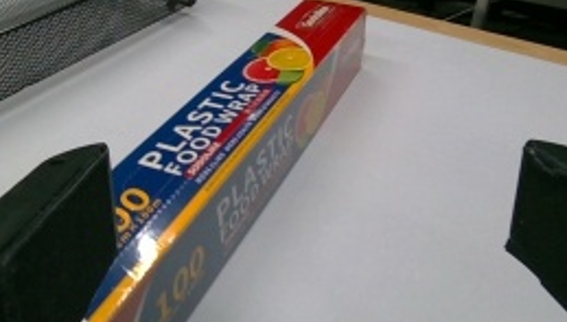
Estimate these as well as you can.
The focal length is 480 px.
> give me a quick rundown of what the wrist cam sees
A long blue and red carton of plastic food wrap lies on a white surface, running diagonally away from the camera. Two black gripper fingers come in from the left and right edges. A black mesh item sits at the top left.
> If you stretched a string from pixel x=250, y=288 straight to the box at x=246, y=130, how long would it be?
about 79 millimeters
> The box at x=246, y=130 vs pixel x=27, y=53, which is nearer the lens?
the box at x=246, y=130
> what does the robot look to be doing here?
It appears to be lining up its open gripper to grasp an item on the white surface.
> Tell me the distance from the viewpoint to pixel x=401, y=185.
about 298 millimeters
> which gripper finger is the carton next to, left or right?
The carton is next to the left finger.
